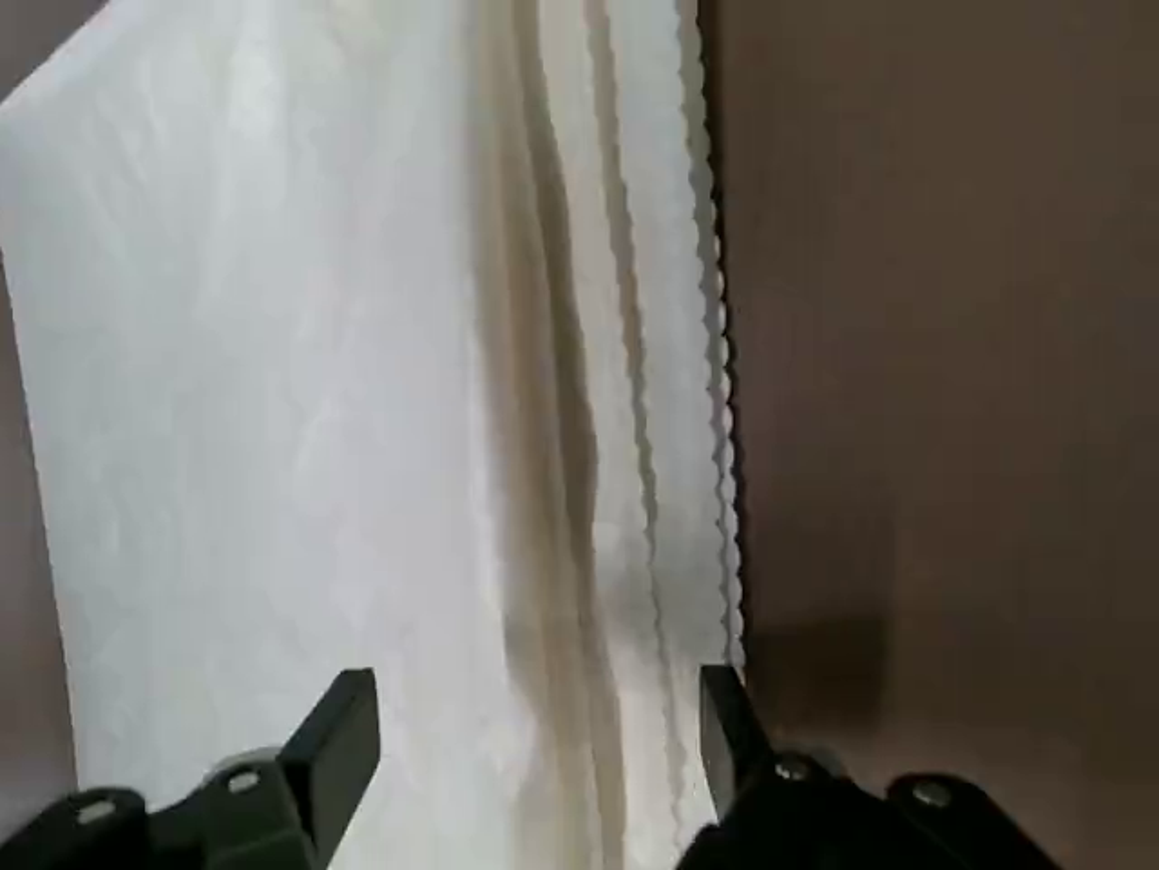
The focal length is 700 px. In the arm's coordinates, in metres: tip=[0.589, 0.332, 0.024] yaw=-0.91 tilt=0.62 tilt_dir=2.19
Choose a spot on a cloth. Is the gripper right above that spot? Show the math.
Cloth: pixel (359, 263)
Going straight down, the gripper lands at: (588, 658)
Error right in the image ≈ -0.074 m
Error up in the image ≈ 0.099 m
Image right, in the arm's axes = (cos(yaw), sin(yaw)) = (cos(-0.91), sin(-0.91)) = (0.614, -0.790)
Image up, in the arm's axes = (-sin(yaw), cos(yaw)) = (0.790, 0.614)
Move = error right × image right + error up × image up = -0.074 × (0.614, -0.790) + 0.099 × (0.790, 0.614) = (0.033, 0.119) m
Target = tip + move = (0.589, 0.332) + (0.033, 0.119) = (0.622, 0.451) m
Distance to move = √(0.033² + 0.119²) = 0.123 m
Lined up (within 0.02 m)? 0.123 ≥ 0.02, so no
